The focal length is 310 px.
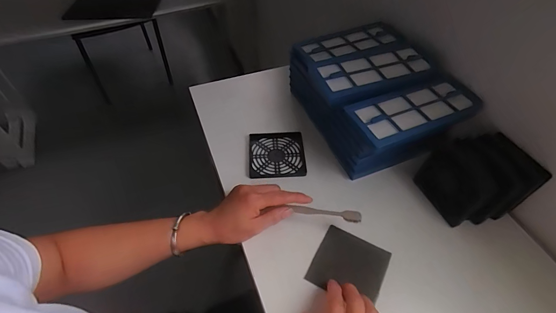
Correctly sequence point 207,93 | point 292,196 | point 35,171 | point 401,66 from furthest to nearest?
point 35,171 → point 207,93 → point 401,66 → point 292,196

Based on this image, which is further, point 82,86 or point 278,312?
point 82,86

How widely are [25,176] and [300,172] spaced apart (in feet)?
4.831

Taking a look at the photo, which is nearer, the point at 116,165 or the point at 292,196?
the point at 292,196

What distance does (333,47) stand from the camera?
59.4 cm

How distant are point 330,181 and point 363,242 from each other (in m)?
0.113

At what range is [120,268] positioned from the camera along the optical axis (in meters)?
0.416

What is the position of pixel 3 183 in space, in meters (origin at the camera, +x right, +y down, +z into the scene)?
(-1.196, 0.118, 1.369)

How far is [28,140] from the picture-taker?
1.419 metres

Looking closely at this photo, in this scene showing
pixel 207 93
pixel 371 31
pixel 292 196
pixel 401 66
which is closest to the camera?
pixel 292 196

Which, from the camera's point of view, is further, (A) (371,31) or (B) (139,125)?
(B) (139,125)

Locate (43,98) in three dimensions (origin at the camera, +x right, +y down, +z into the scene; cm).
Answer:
(-105.9, -26.1, 142.0)

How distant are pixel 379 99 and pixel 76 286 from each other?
1.623ft

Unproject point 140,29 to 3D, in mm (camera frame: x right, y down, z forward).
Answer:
(-841, -778, 1922)

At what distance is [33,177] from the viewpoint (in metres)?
1.426

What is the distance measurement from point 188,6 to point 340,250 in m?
1.190

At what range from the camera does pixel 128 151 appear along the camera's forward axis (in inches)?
60.71

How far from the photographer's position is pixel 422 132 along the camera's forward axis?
45.1 cm

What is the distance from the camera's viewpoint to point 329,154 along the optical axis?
56.1cm

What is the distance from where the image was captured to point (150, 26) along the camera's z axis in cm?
186.3

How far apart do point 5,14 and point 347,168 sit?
1.195 metres

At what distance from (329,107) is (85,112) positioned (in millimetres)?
1403

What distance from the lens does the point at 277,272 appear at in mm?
424
